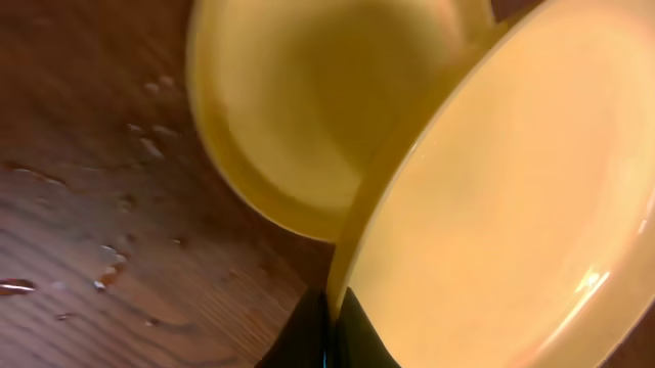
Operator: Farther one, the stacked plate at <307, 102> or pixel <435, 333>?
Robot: the stacked plate at <307, 102>
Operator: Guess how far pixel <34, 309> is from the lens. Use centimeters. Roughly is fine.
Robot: 17 centimeters
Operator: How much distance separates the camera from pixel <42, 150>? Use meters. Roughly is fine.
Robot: 0.16 meters
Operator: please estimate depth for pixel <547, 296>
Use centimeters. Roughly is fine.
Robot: 16 centimeters
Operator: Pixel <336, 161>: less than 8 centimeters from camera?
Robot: no
